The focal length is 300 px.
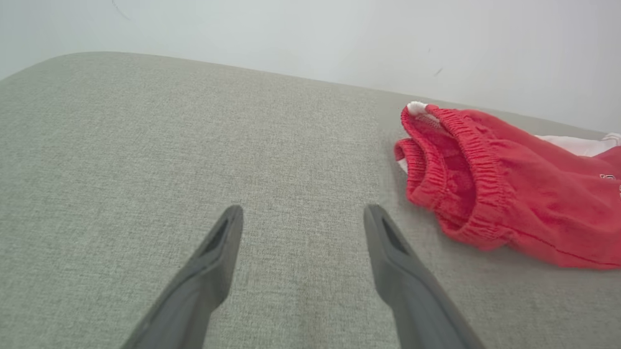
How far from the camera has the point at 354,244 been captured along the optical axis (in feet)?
0.631

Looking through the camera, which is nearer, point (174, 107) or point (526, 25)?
point (174, 107)

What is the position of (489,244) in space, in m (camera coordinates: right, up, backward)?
(0.119, -0.047, -0.196)

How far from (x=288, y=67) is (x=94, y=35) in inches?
14.54

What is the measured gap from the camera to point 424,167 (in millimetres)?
225

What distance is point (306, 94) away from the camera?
36.3cm

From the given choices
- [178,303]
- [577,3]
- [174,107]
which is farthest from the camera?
[577,3]

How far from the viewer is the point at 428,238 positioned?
0.678ft

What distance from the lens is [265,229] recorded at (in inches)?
7.50

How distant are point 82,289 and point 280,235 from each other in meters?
0.112

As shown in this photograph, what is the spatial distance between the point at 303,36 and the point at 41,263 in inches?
21.14

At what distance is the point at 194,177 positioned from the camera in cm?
21.6

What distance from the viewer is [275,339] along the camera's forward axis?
14.4 centimetres

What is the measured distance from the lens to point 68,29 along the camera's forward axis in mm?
556

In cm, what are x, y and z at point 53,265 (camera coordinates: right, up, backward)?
(-14.3, -5.0, -15.3)

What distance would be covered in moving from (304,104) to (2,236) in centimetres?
27.5

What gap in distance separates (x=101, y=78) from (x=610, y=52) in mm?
856

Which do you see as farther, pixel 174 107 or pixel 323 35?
pixel 323 35

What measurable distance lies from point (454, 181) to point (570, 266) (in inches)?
4.11

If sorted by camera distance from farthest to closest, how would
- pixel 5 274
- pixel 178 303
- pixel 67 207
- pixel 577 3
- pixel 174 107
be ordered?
pixel 577 3, pixel 174 107, pixel 67 207, pixel 5 274, pixel 178 303

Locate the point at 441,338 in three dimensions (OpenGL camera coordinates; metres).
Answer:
(0.028, -0.034, -0.060)

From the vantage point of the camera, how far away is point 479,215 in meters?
0.190

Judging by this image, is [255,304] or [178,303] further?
[255,304]
